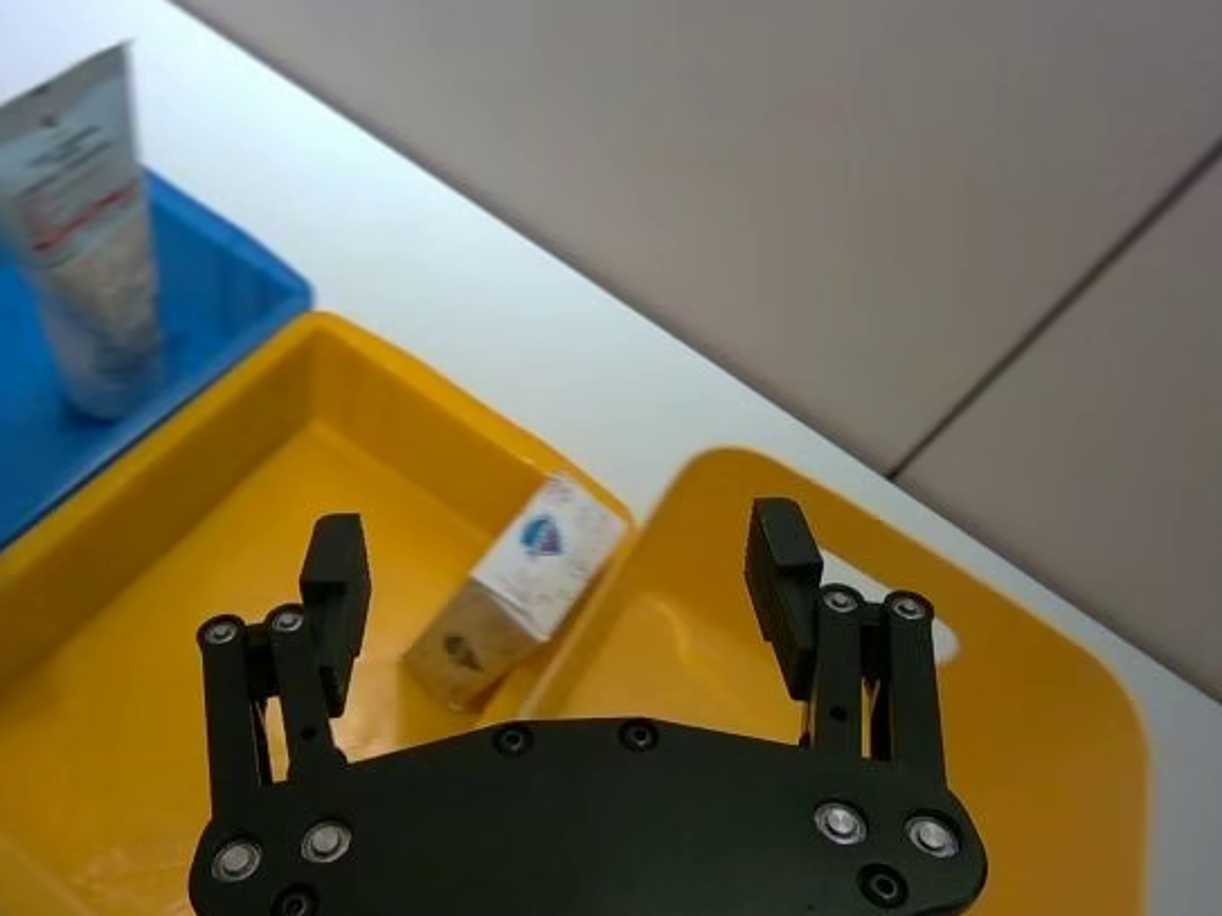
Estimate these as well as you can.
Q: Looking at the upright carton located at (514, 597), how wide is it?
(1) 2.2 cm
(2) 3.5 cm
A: 2
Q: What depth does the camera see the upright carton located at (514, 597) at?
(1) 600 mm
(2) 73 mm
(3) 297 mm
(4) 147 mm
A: 3
